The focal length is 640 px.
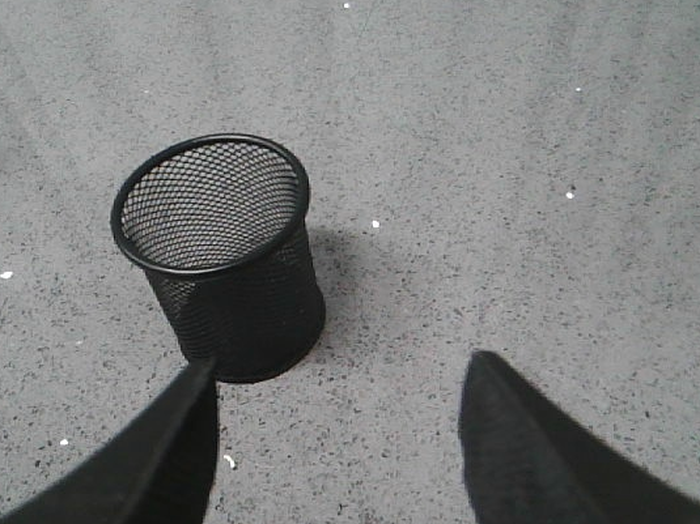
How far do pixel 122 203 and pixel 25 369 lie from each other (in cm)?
12.4

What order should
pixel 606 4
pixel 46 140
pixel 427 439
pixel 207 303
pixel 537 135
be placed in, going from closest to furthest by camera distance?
pixel 207 303 < pixel 427 439 < pixel 537 135 < pixel 46 140 < pixel 606 4

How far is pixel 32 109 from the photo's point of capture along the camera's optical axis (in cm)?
51.2

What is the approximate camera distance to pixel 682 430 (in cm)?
29.8

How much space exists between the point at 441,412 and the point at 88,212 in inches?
10.57

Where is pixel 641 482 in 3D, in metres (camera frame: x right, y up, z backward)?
(0.033, -0.025, -0.074)

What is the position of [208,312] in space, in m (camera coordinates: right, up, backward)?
(-0.062, -0.022, -0.284)

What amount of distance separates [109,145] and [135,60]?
11.4 centimetres

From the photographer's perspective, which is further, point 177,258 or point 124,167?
point 124,167

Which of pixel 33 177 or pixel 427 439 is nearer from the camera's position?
pixel 427 439

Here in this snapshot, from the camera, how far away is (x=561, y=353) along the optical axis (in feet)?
1.077

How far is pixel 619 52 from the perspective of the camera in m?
0.487

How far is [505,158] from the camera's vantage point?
1.393 feet

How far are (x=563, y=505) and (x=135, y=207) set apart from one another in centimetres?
26.6

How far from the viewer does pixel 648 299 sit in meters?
0.344

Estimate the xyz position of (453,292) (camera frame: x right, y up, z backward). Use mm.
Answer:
(58, -17, -359)

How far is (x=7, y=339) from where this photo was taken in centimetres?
36.5

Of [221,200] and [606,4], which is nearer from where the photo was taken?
[221,200]

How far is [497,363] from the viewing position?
10.8 cm

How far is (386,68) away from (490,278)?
8.79 inches

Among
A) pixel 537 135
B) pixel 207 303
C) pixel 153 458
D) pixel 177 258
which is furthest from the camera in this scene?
pixel 537 135

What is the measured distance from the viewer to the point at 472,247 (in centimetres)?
37.8

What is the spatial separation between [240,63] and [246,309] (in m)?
0.310
